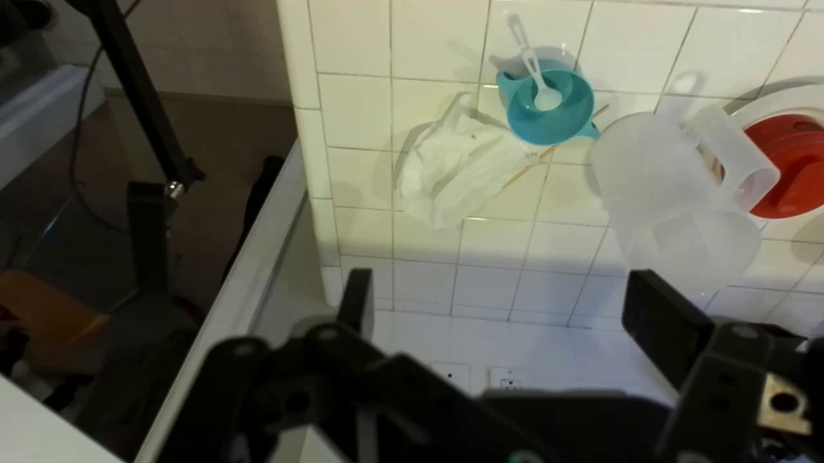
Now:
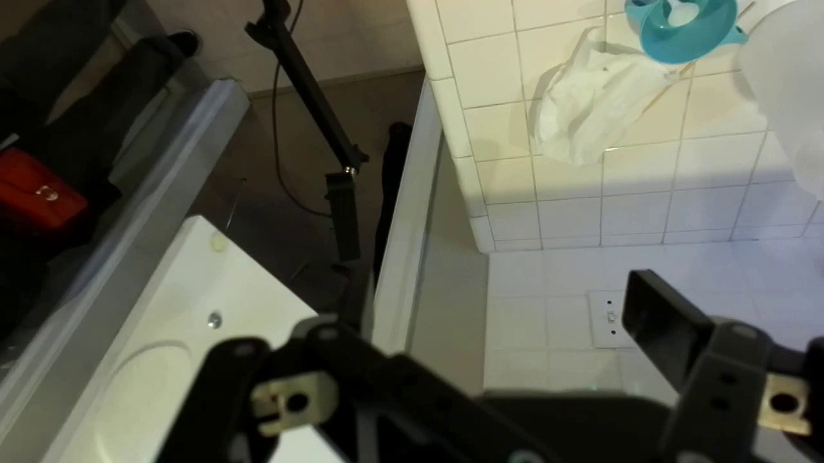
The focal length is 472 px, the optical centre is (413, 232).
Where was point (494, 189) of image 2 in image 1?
[351, 239]
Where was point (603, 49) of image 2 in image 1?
[473, 116]
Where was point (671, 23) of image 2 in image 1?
[537, 105]
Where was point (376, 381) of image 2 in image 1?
on the gripper
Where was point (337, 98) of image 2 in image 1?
[210, 116]
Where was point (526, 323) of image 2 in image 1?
hidden
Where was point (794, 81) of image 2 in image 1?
[633, 182]
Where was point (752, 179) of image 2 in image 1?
[591, 270]
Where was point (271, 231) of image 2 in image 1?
[104, 247]
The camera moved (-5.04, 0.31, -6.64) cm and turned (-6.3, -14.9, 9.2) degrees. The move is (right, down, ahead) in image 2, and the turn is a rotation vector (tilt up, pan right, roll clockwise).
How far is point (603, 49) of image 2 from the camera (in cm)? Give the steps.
Match in image 1: (473, 116)
Lens distortion: small
With the camera's turn undone = (473, 116) rotated by (6.3, 14.9, -9.2) degrees = (583, 30)
Disparity in x = 583 − 603 = -20 px
Pixels from centre = 583 − 413 = 170 px
Depth = (focal length × move right − pixels from centre × move ahead) ÷ disparity = (472 × (-5.04) − 170 × (-6.64)) ÷ (-20) = (-2378.88 − (-1128.8)) ÷ (-20) = -1250.08 ÷ (-20) = 62.5 cm
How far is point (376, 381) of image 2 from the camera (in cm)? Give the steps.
Match in image 1: it moves with the camera, so can't triangulate
Depth by eye ≈ 9.0 cm
